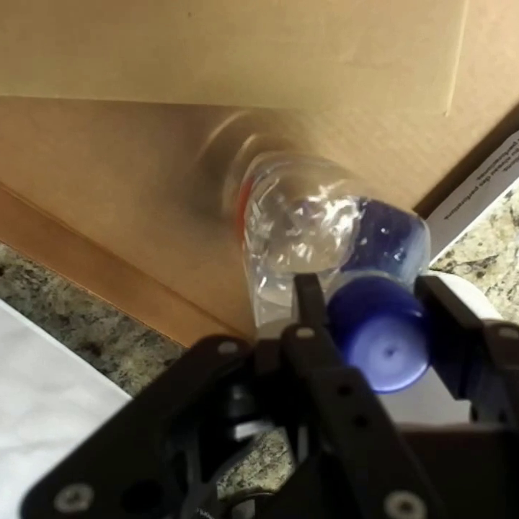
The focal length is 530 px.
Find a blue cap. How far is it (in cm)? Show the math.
Position in the image: (375, 311)
Endpoints: (339, 288), (423, 372)
Size in pixels = sqrt((423 - 339)^2 + (372 - 288)^2) = 119 px
Actual size: about 3.5 cm
Distance from the camera = focal length * actual size / size in pixels = 530 * 3.5 / 119 = 15.6 cm
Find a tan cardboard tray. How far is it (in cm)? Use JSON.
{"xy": [81, 177], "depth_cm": 31.5}
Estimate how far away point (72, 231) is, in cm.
32.8
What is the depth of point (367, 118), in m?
0.321
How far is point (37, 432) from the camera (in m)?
0.257
